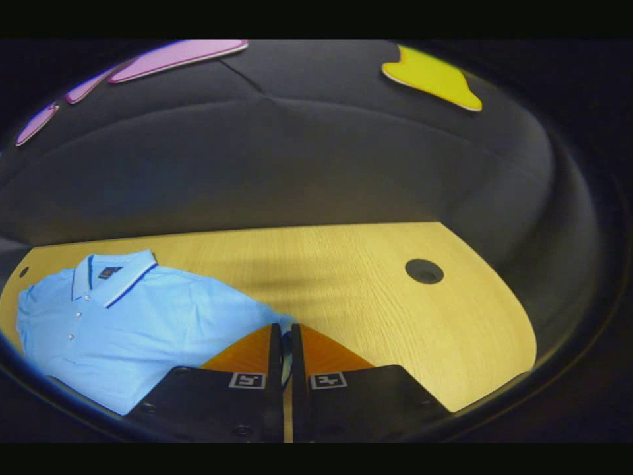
what is the distance from camera to pixel (284, 221) minus the distance to pixel (161, 345)
Answer in metres. Just the number. 0.205
Depth of pixel (387, 267) from the viewer in metres? Just the number. 0.261
Is pixel (414, 329) farther from the camera than pixel (330, 373)? Yes or no? yes
Would you say pixel (162, 346) or pixel (214, 169) is farther from the camera? pixel (214, 169)
Length of the straight line joining pixel (162, 346) and pixel (284, 221) in metres? Just the number. 0.267
